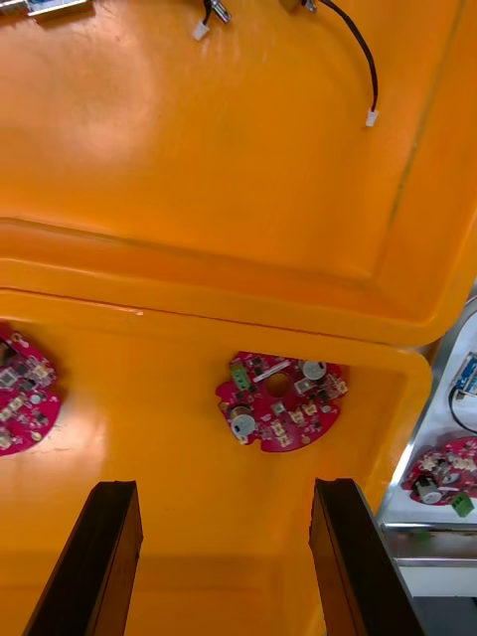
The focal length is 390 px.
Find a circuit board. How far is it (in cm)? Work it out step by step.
Position in the image: (281, 401)
Edges: (218, 397), (339, 413)
Apparent size = √((339 - 218)² + (413 - 397)²) = 122 px
Physical size ≈ 9.2 cm
Distance from the camera = focal length · physical size / apparent size = 390 · 9.2 / 122 = 29.4 cm
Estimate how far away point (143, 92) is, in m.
0.22
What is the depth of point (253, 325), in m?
0.20
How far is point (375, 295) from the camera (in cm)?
24.8
